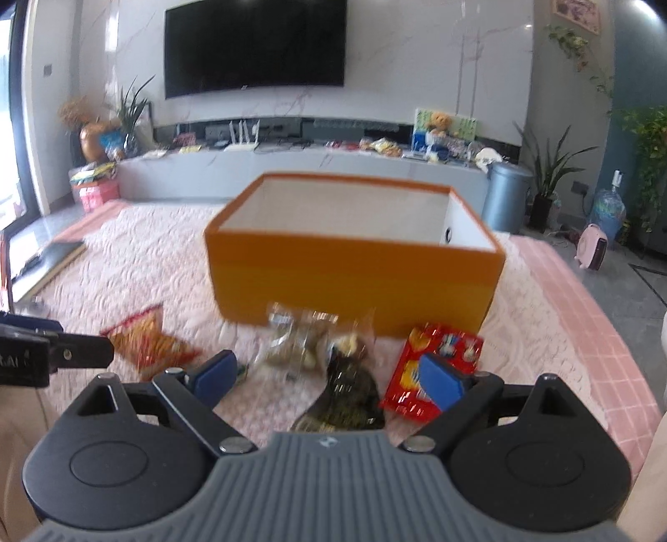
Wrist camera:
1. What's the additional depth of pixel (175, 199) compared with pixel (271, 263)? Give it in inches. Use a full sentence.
Compared with pixel (271, 263), pixel (175, 199) is farther from the lens by 62.1 in.
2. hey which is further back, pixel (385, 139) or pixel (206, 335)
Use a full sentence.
Between pixel (385, 139) and pixel (206, 335), the object deeper in the scene is pixel (385, 139).
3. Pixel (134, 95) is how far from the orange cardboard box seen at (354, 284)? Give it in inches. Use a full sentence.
A straight line from the orange cardboard box seen at (354, 284) to pixel (134, 95) would be 94.6 in long.
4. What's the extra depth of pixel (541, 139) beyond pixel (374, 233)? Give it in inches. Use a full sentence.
The depth of pixel (541, 139) exceeds that of pixel (374, 233) by 43.4 in.
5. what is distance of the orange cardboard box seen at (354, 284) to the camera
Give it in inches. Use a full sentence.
The orange cardboard box seen at (354, 284) has a depth from the camera of 11.6 in.
